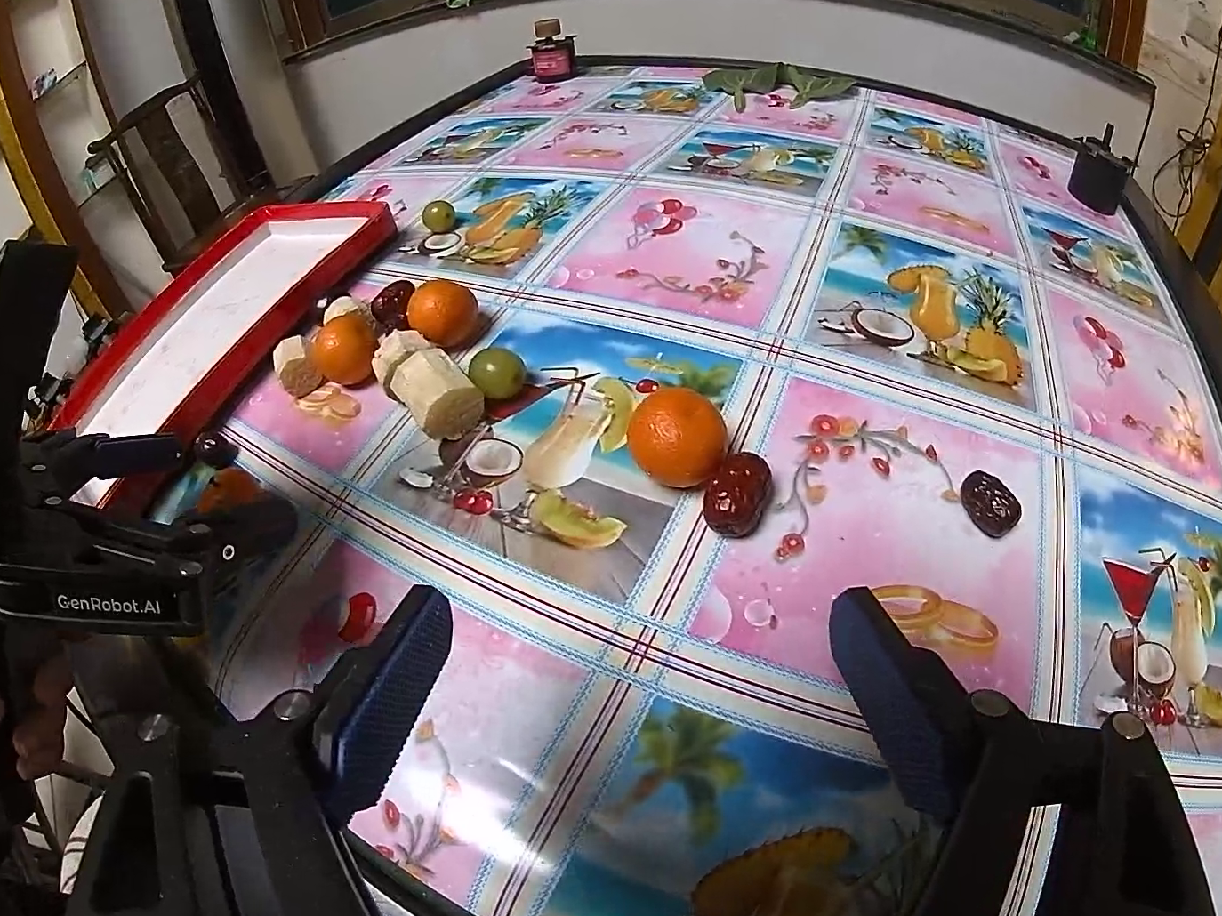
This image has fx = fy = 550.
Input: Would the orange near (677, 436) need a longer hook than the small jar near (553, 54) to pull it in to the camera?
Output: no
Input: If a pointer landed on the small jar near (553, 54) when it was meant for the dark date near (741, 488), which direction would correct it, left or right?
Output: right
Input: With a depth crop keeping only points closer than some threshold, which of the small jar near (553, 54) or the orange near (677, 436) could be kept while the other is removed?
Output: the orange
Input: Scanning the photo from its left edge to its right, does the centre come after or before the red-rimmed white tray near (203, 335)?
Output: after
